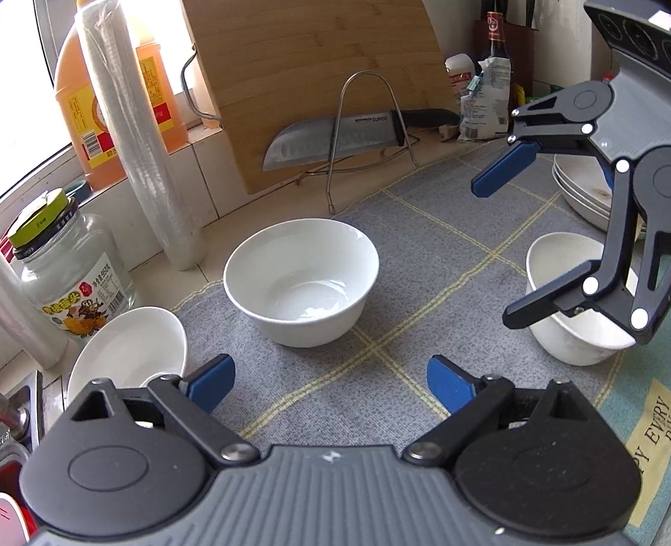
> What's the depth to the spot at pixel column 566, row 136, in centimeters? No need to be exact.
13 centimeters
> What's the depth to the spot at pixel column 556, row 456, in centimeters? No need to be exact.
5 centimeters
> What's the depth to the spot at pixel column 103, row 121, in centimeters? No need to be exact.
24 centimeters
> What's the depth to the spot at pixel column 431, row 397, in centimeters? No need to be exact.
19 centimeters
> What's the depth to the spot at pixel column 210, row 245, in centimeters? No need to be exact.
35 centimeters
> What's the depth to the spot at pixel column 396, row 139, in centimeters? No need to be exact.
37 centimeters
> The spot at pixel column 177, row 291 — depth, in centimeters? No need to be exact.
30 centimeters
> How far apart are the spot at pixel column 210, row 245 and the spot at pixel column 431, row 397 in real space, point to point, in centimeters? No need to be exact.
28 centimeters
